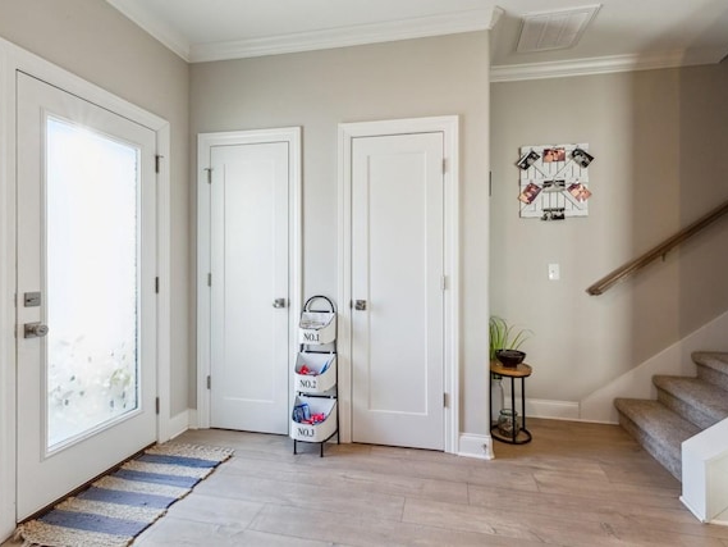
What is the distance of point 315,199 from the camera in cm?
268

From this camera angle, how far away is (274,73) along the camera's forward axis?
2.74 metres

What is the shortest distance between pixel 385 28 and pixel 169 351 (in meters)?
2.68

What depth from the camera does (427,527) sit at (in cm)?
176

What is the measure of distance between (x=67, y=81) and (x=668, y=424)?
4051 millimetres

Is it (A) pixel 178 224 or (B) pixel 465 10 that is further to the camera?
(A) pixel 178 224

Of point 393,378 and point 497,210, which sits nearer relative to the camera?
point 393,378

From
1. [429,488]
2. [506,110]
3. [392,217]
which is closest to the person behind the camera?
[429,488]

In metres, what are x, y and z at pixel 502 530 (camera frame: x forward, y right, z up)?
(1.73, 0.65, -1.20)

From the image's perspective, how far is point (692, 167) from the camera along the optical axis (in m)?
2.75

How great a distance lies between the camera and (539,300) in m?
2.99

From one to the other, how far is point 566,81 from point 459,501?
3.08 m

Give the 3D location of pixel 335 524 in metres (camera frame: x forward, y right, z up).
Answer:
(1.79, -0.13, -1.20)

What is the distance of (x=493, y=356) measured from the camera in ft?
9.24

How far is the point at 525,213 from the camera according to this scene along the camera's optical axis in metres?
2.99

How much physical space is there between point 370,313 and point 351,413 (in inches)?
28.2

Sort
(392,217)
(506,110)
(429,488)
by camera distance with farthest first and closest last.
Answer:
(506,110), (392,217), (429,488)

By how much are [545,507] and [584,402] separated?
1.34 metres

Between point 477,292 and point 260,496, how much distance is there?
5.71 ft

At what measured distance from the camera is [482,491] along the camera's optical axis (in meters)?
2.04

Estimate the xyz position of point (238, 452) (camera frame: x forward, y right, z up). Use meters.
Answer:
(2.50, -0.83, -1.19)

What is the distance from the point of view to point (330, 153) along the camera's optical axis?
8.71 ft
